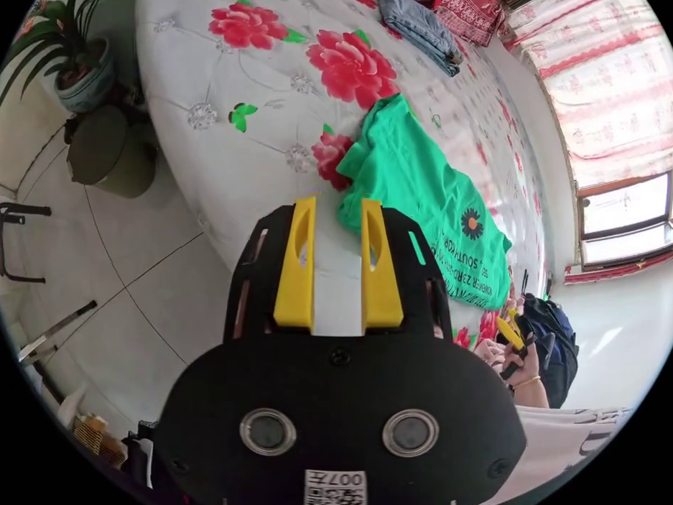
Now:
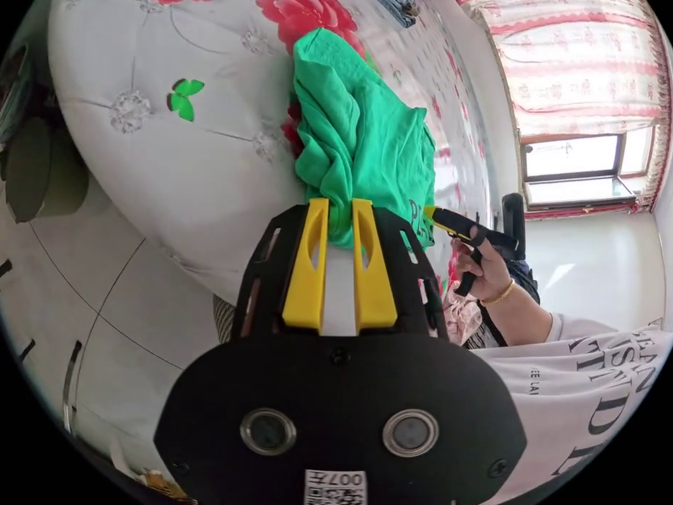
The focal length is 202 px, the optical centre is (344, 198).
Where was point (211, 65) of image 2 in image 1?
[265, 97]
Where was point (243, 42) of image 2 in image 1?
[291, 83]
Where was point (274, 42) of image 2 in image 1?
[317, 85]
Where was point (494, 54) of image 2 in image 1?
[547, 101]
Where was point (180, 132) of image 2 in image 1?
[235, 138]
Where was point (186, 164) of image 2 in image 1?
[234, 159]
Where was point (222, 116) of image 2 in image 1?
[267, 133]
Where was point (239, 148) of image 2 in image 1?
[275, 157]
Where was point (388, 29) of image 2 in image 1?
[431, 78]
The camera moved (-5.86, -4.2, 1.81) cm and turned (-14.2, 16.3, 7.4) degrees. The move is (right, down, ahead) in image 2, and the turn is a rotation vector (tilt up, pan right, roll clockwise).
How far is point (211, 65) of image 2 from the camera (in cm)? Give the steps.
Match in image 1: (265, 97)
Lens distortion: too large to triangulate
Depth by eye ~ 14.6 cm
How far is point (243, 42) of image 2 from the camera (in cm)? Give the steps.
Match in image 1: (291, 83)
Lens distortion: too large to triangulate
Depth by eye ~ 17.1 cm
